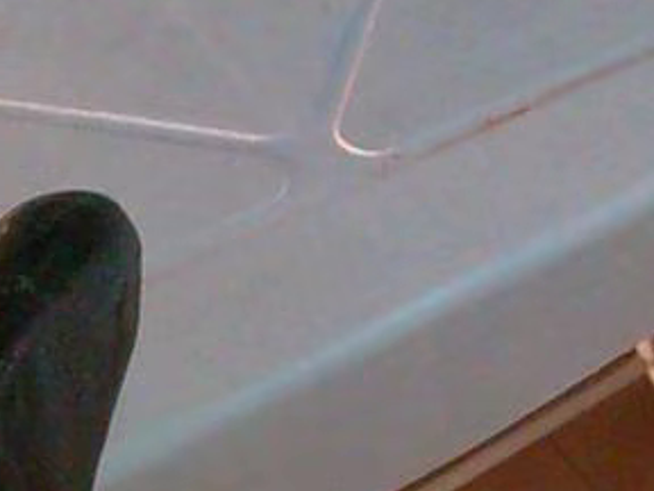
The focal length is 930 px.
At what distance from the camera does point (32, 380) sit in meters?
0.07

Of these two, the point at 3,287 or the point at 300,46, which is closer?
the point at 3,287

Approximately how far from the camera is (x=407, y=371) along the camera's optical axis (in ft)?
0.48

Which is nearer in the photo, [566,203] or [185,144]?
[566,203]

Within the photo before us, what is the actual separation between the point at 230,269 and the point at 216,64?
0.06 metres

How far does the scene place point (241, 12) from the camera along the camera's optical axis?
0.689ft

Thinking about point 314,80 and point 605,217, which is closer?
point 605,217

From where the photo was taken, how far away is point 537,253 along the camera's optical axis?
0.486 feet

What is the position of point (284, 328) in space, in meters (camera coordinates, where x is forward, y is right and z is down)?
(0.140, -0.006, 0.013)

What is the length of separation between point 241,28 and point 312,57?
23 mm

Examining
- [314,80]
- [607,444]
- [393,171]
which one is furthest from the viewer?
[607,444]

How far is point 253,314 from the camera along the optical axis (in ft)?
0.47

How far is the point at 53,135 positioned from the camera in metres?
0.18

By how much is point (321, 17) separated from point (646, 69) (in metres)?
0.07

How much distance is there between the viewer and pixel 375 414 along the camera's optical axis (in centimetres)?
14.9

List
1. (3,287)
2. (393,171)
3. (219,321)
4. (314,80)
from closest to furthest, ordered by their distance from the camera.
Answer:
(3,287) < (219,321) < (393,171) < (314,80)

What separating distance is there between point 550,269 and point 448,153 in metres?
0.03

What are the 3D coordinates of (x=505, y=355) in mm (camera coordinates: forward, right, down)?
(157, 31, 19)

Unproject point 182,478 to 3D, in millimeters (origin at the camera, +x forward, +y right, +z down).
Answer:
(136, -21, 34)

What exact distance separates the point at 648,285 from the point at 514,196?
0.03 metres

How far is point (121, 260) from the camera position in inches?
3.81

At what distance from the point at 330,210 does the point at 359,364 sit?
3.0 centimetres

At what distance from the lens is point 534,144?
0.16 m
